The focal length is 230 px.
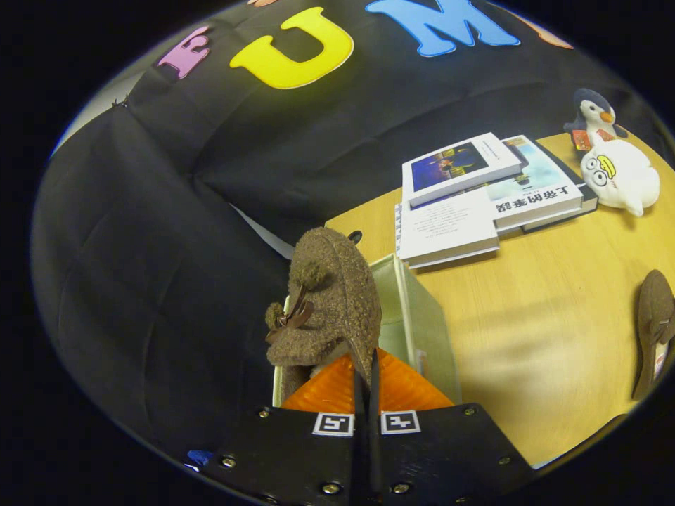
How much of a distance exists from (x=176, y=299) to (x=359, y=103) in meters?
0.856

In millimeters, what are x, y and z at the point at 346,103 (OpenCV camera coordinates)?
(7, -473, 509)

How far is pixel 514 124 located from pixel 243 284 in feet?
3.548

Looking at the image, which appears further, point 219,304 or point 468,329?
point 219,304

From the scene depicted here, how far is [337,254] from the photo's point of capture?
0.513 feet

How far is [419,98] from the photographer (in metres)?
0.451

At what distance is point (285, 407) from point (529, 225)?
0.410 meters

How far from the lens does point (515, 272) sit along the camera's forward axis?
0.922 ft

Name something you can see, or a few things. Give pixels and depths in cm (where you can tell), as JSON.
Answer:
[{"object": "white plush toy", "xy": [621, 178]}, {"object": "pale green storage box", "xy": [413, 317], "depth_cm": 20.1}, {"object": "brown fuzzy shoe", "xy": [325, 303], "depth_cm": 14.5}, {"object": "penguin plush", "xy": [593, 117]}, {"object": "wooden table", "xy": [543, 317], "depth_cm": 21.3}]

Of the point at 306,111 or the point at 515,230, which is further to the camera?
the point at 306,111

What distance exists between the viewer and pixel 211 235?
2.518ft

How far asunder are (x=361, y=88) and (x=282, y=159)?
0.358m

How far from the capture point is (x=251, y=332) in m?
0.760

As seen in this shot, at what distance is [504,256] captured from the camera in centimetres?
30.7

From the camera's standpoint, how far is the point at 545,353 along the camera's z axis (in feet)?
0.598

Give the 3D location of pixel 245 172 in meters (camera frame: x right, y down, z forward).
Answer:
(-0.339, -0.332, 0.744)

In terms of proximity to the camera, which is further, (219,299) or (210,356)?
(219,299)

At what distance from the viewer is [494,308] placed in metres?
0.278
